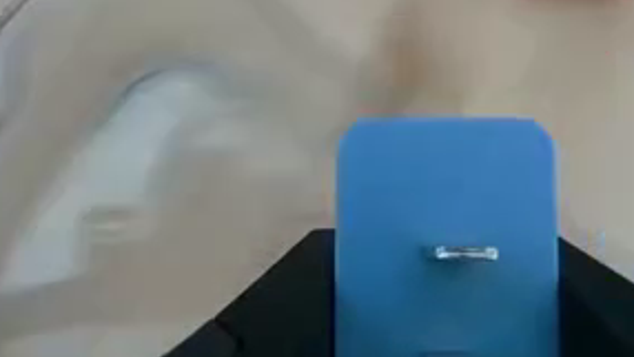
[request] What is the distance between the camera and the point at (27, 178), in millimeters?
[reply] About 262 millimeters from the camera.
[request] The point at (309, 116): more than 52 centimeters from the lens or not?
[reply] No
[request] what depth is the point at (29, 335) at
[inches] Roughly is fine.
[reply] Roughly 10 inches.
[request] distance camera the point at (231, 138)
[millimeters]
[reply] It's 274 millimeters away.
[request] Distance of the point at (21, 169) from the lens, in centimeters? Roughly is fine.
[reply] I'd say 26 centimeters.
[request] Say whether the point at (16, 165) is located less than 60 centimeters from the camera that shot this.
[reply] Yes
